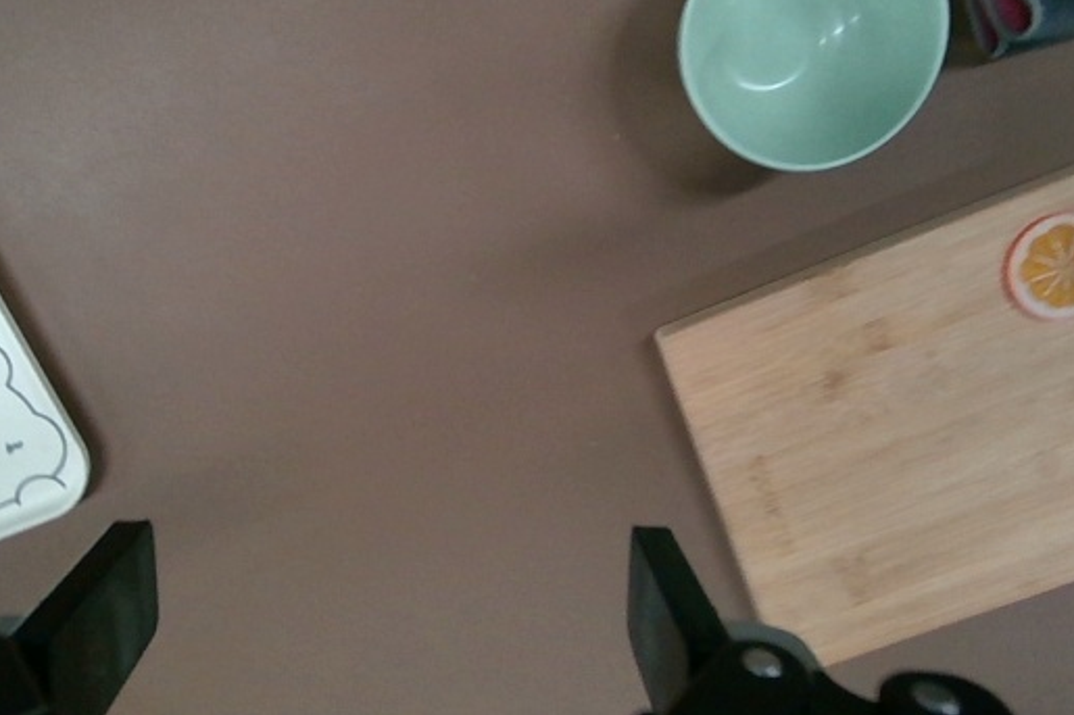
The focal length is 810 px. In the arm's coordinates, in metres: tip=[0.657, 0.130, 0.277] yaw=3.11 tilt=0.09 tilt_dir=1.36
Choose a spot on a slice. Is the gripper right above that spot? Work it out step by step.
Slice: pixel (1062, 259)
Going straight down, the gripper lands at: (436, 261)
Gap right in the image ≈ 0.328 m
Gap up in the image ≈ 0.003 m
Image right, in the arm's axes = (cos(yaw), sin(yaw)) = (cos(3.11), sin(3.11)) = (-1.000, 0.032)
Image up, in the arm's axes = (-sin(yaw), cos(yaw)) = (-0.032, -1.000)
Move = gap right × image right + gap up × image up = 0.328 × (-1.000, 0.032) + 0.003 × (-0.032, -1.000) = (-0.328, 0.007) m
Target = tip + move = (0.657, 0.130) + (-0.328, 0.007) = (0.329, 0.137) m
Distance to move = √((-0.328)² + 0.007²) = 0.328 m
Lined up (within 0.02 m)? 0.328 ≥ 0.02, so no
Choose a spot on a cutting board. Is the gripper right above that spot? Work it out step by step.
Cutting board: pixel (904, 438)
Going straight down, the gripper lands at: (436, 261)
Gap right in the image ≈ 0.259 m
Gap up in the image ≈ -0.100 m
Image right, in the arm's axes = (cos(yaw), sin(yaw)) = (cos(3.11), sin(3.11)) = (-1.000, 0.032)
Image up, in the arm's axes = (-sin(yaw), cos(yaw)) = (-0.032, -1.000)
Move = gap right × image right + gap up × image up = 0.259 × (-1.000, 0.032) + (-0.100) × (-0.032, -1.000) = (-0.256, 0.108) m
Target = tip + move = (0.657, 0.130) + (-0.256, 0.108) = (0.401, 0.238) m
Distance to move = √((-0.256)² + 0.108²) = 0.278 m
Lined up (within 0.02 m)? 0.278 ≥ 0.02, so no
